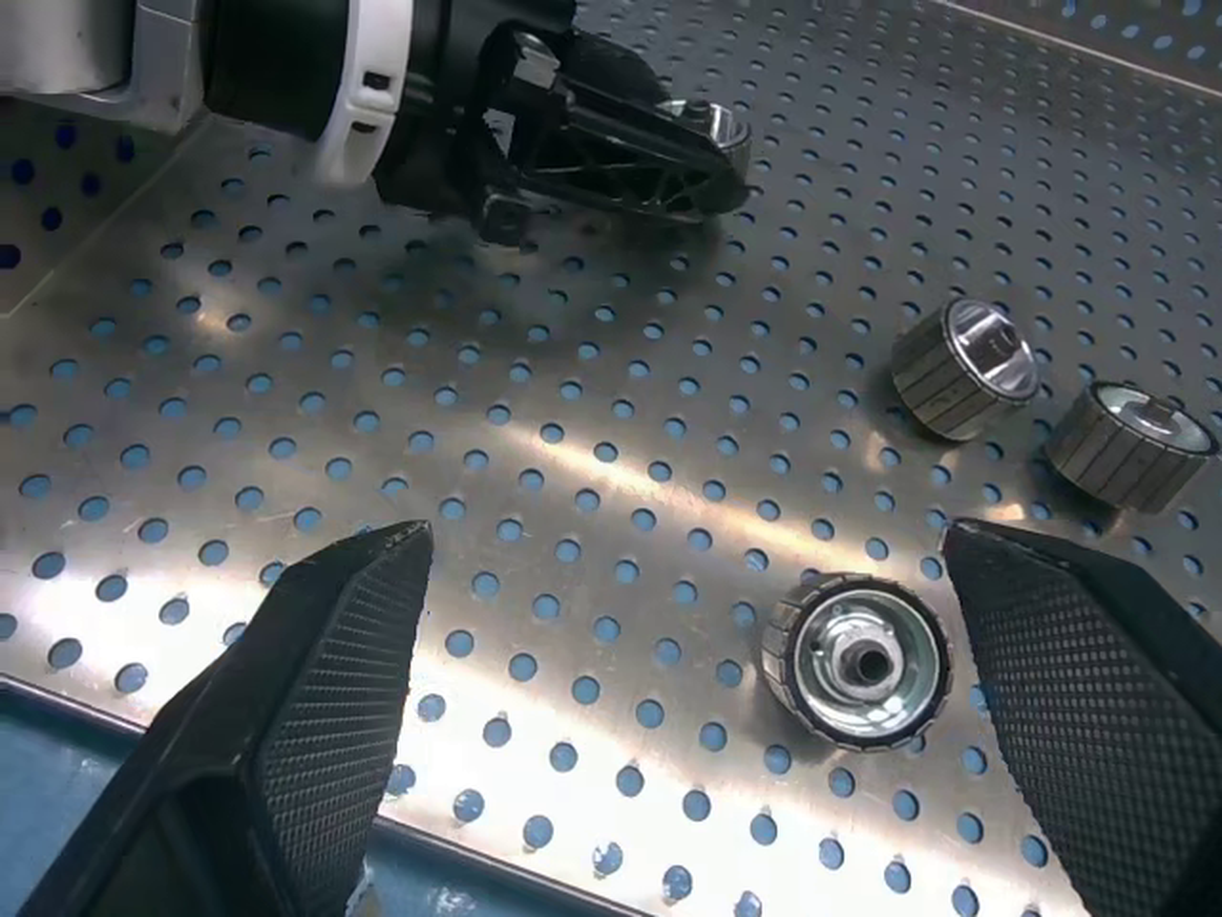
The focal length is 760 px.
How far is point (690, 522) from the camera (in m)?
0.206
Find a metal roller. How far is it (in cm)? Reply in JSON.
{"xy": [965, 371], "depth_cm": 21.5}
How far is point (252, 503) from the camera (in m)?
0.186
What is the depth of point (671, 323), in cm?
24.0
